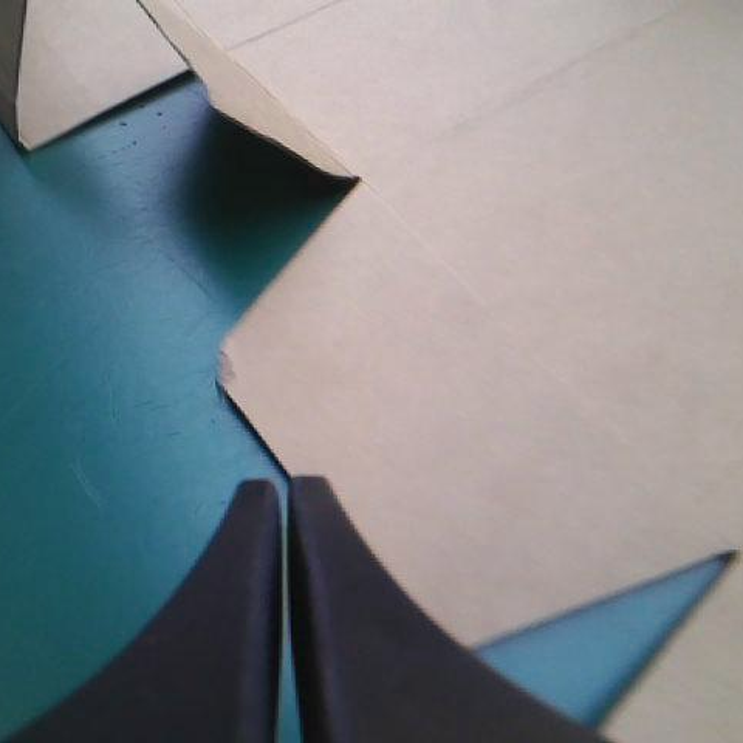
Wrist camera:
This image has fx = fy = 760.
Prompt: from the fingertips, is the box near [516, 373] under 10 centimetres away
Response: no

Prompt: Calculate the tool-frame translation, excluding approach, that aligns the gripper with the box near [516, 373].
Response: right: 8.5 centimetres, down: 3.8 centimetres

